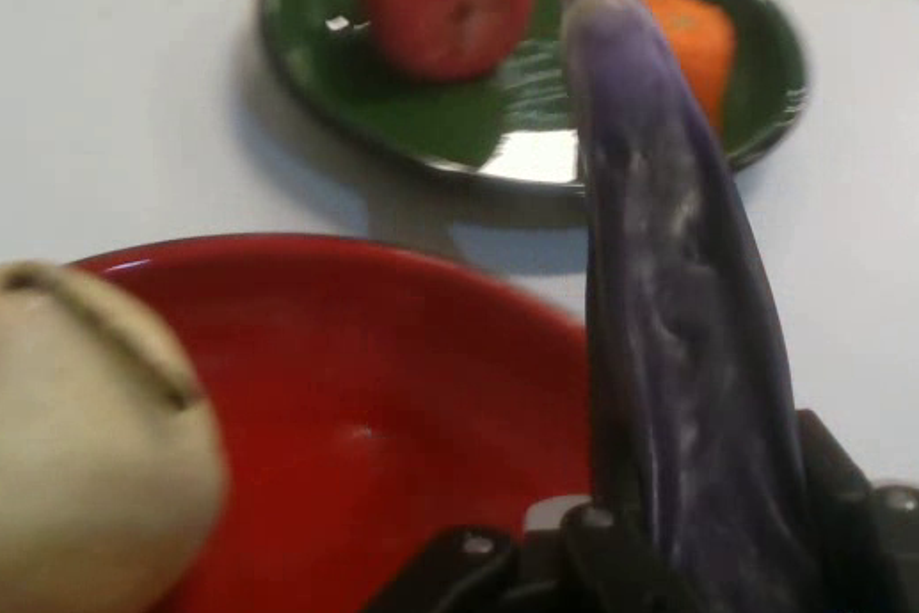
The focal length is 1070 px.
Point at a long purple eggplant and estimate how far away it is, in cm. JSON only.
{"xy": [681, 386], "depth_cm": 16.7}
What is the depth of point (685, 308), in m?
0.172
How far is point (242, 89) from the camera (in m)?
0.426
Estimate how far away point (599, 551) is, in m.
0.125
